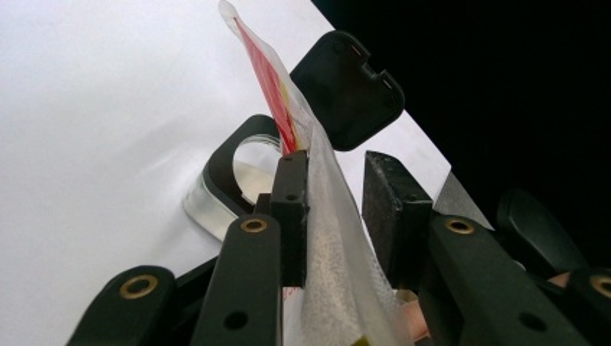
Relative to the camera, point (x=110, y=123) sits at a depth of 25.3 centimeters.
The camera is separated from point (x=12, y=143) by 21.5 centimeters.
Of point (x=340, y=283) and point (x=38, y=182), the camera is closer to point (x=340, y=283).
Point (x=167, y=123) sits 27.8 centimeters from the camera.
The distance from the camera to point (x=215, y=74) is 32.3 centimeters.
